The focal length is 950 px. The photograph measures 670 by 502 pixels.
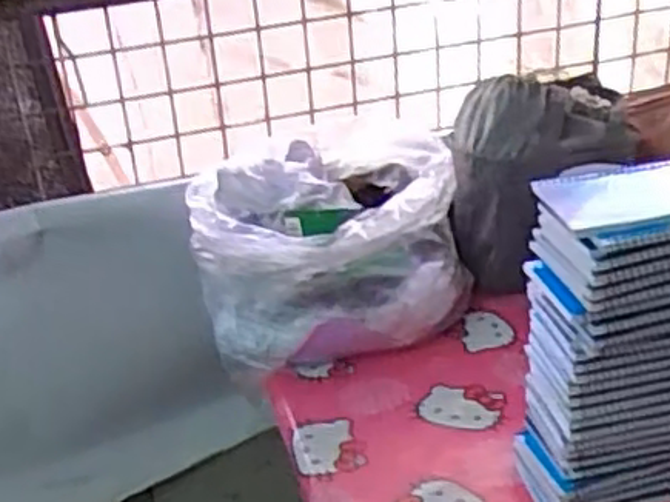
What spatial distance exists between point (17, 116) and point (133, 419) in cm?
39.1

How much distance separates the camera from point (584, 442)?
777mm

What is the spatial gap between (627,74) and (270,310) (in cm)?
61.6

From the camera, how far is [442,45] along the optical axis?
1.166 meters

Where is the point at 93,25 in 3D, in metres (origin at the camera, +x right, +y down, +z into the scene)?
(-0.262, -0.245, 1.024)

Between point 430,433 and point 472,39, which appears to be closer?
point 430,433

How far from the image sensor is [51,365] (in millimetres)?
1139

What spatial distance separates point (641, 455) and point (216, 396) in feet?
1.834

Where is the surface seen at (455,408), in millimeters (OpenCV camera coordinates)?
(121, 159, 952)

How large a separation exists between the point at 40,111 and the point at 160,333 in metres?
0.298

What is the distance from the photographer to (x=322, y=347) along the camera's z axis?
3.334ft

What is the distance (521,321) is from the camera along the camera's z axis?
1093 millimetres

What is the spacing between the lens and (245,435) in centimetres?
120.2

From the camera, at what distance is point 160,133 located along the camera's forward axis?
3.616 feet

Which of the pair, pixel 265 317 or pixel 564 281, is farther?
pixel 265 317

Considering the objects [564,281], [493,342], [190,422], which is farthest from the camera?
[190,422]

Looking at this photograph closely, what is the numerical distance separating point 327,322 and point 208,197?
18.5 cm

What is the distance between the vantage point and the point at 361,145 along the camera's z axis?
43.32 inches

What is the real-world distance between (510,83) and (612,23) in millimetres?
275

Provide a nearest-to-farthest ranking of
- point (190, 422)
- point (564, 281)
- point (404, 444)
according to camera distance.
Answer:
point (564, 281) → point (404, 444) → point (190, 422)

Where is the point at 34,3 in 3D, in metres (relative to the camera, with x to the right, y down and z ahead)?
(-0.312, -0.257, 0.981)

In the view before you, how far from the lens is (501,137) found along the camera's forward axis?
105.6 cm

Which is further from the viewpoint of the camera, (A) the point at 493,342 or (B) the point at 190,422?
(B) the point at 190,422
